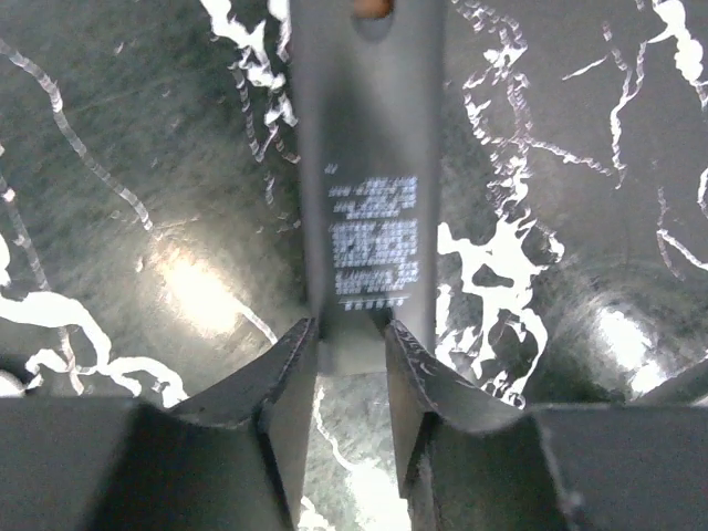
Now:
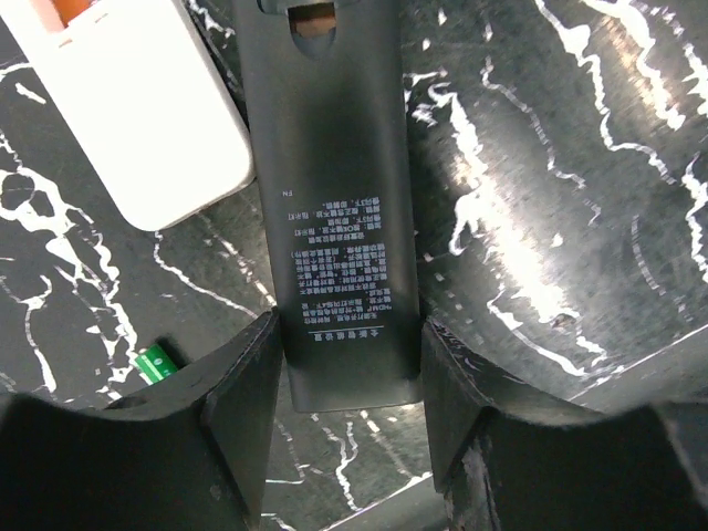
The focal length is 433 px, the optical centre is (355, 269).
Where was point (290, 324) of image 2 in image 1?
moved
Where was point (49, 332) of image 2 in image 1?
out of view
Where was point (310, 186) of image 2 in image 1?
moved
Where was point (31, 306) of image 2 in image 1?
out of view
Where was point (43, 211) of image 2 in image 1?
out of view
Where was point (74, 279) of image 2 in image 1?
out of view
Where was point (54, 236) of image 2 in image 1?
out of view
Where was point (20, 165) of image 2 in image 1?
out of view
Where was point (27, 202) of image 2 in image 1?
out of view
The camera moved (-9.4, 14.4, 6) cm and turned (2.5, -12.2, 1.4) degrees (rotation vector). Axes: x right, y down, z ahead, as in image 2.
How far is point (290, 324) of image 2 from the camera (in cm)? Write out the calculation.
Same point in image 1: it moved, so can't triangulate
Depth by eye ≈ 13.5 cm
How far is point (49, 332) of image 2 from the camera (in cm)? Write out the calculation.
Same point in image 1: out of view, so can't triangulate
Depth by eye ≈ 17.1 cm
